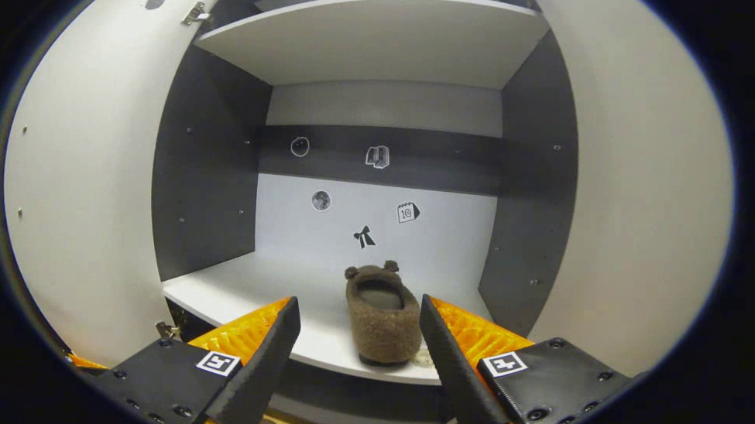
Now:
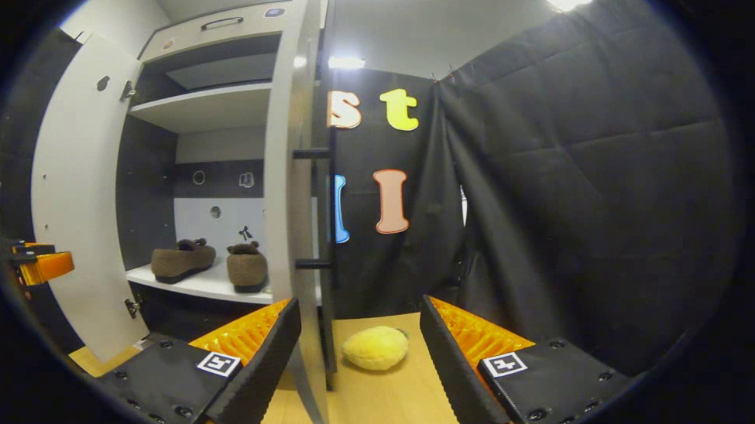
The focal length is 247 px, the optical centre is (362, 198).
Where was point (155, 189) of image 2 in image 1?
[228, 157]
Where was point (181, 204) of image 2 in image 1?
[268, 183]
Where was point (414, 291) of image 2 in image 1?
hidden
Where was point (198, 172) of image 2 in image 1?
[300, 138]
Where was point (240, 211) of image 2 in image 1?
[362, 203]
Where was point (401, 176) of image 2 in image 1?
hidden
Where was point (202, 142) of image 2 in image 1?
[309, 98]
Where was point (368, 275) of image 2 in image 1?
hidden
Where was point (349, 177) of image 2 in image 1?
hidden
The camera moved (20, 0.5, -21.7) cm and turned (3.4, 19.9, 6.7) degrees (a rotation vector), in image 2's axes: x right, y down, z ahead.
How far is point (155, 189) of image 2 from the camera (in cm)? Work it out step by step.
Match in image 1: (228, 157)
Lens distortion: too large to triangulate
Estimated depth ≈ 52.8 cm
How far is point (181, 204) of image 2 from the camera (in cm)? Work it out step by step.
Match in image 1: (268, 183)
Lens distortion: too large to triangulate
Estimated depth ≈ 63.1 cm
